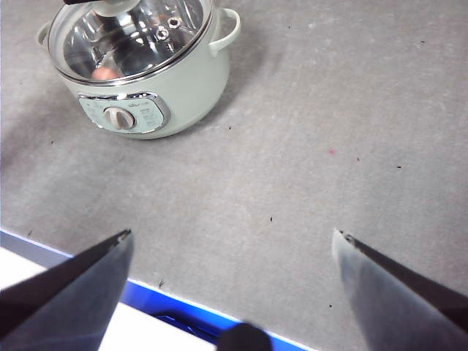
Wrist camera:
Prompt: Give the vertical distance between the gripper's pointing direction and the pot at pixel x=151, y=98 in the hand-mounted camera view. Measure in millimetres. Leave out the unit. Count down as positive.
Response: -11

